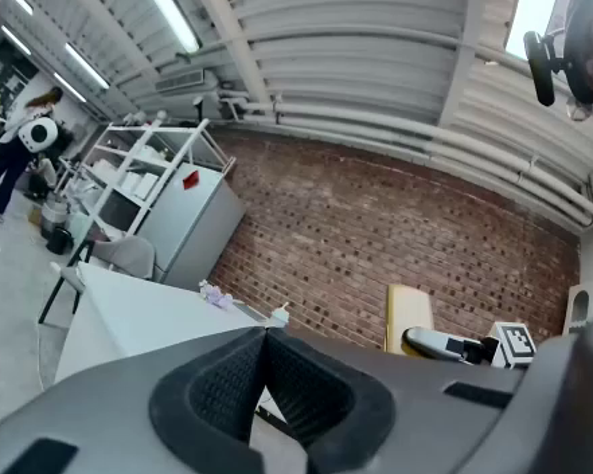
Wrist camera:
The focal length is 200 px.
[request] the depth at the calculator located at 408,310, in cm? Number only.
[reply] 31.0
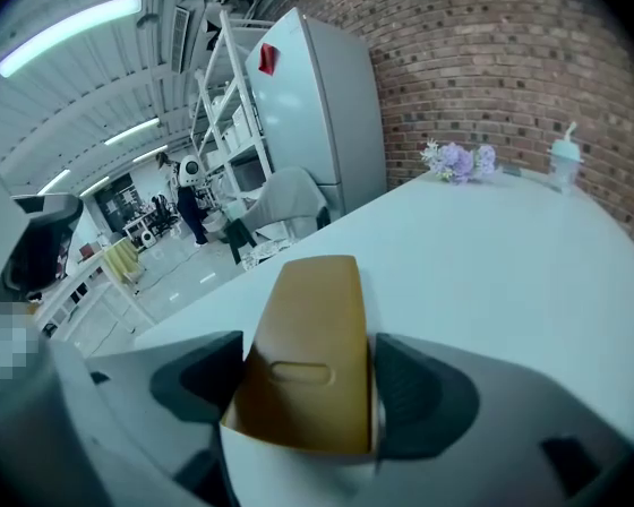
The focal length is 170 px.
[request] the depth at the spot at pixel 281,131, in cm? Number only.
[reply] 81.1
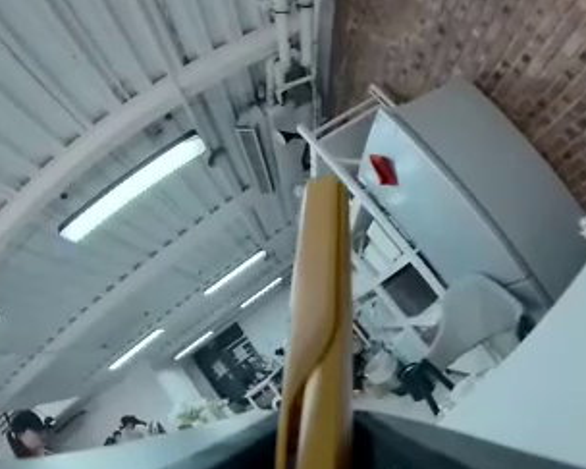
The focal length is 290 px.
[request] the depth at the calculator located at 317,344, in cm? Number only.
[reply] 8.9
